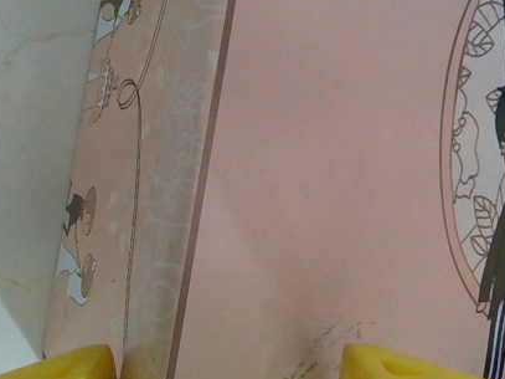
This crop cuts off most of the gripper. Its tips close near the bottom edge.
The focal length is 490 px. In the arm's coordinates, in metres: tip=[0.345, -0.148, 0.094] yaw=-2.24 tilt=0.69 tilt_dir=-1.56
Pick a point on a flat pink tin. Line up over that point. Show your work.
Flat pink tin: pixel (344, 141)
Going straight down, the gripper lands at: (228, 370)
Gap right in the image ≈ 0.019 m
Gap up in the image ≈ 0.044 m
Image right, in the arm's axes = (cos(yaw), sin(yaw)) = (cos(-2.24), sin(-2.24)) = (-0.620, -0.784)
Image up, in the arm's axes = (-sin(yaw), cos(yaw)) = (0.784, -0.620)
Move = gap right · image right + gap up · image up = 0.019 · (-0.620, -0.784) + 0.044 · (0.784, -0.620) = (0.023, -0.042) m
New position = tip + move = (0.345, -0.148) + (0.023, -0.042) = (0.368, -0.190) m
Length of the move = √(0.023² + (-0.042)²) = 0.048 m
Lined up to begin with (within 0.02 m)? 0.048 ≥ 0.02, so no
